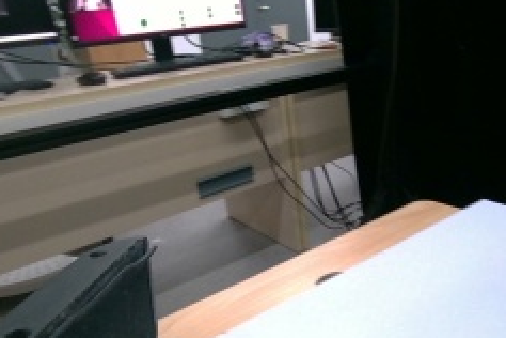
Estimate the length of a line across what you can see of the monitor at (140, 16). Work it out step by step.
True span ≈ 59.3 cm
Edges: (65, 16), (244, 16)
Span in pixels = 244 - 65 = 179 px
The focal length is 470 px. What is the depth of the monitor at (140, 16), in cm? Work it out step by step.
Distance = focal length × true span / span in pixels = 470 × 59.3 / 179 = 155.7 cm
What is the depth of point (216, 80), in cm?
129.0
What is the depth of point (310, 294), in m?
0.46
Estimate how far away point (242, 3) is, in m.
1.68
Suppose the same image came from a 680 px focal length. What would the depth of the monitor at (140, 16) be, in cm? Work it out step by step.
Distance = focal length × true span / span in pixels = 680 × 59.3 / 179 = 225.3 cm
